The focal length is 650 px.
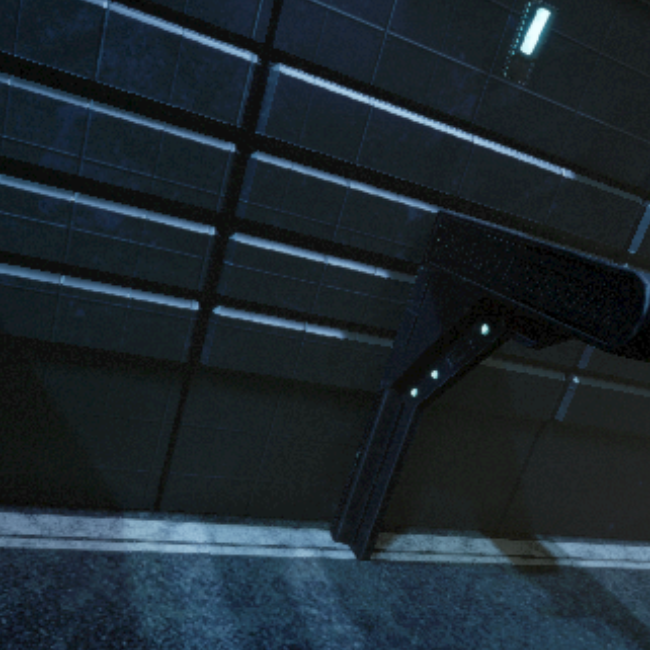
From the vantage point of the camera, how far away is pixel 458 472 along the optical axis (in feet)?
34.3

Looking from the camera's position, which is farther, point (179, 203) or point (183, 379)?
point (183, 379)

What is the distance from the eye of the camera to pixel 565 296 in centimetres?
629

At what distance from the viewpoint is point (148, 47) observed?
6.87m

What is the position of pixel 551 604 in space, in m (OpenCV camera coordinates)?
(3.41, 4.24, 9.46)

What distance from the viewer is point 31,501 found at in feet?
26.5

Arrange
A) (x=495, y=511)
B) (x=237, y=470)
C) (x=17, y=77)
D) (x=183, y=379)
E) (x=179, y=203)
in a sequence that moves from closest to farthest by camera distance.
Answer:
(x=17, y=77) < (x=179, y=203) < (x=183, y=379) < (x=237, y=470) < (x=495, y=511)

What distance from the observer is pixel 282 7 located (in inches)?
292

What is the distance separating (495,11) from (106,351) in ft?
20.4

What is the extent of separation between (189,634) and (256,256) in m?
4.39

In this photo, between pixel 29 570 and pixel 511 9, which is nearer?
pixel 29 570

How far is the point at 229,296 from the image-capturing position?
7960 millimetres

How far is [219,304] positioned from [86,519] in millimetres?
3304

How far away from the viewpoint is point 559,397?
418 inches

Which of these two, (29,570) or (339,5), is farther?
(339,5)

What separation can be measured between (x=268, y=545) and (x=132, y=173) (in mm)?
5155

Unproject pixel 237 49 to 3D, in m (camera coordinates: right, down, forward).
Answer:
(-0.94, -2.90, 7.25)

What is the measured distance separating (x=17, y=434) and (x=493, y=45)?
7.55m

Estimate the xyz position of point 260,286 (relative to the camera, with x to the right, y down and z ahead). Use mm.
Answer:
(-808, -437, 8058)

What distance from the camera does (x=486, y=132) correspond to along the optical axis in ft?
29.5

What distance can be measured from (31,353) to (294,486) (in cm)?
409

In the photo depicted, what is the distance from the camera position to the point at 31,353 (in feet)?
24.7

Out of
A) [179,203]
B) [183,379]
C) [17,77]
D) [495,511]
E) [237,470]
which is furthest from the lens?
[495,511]
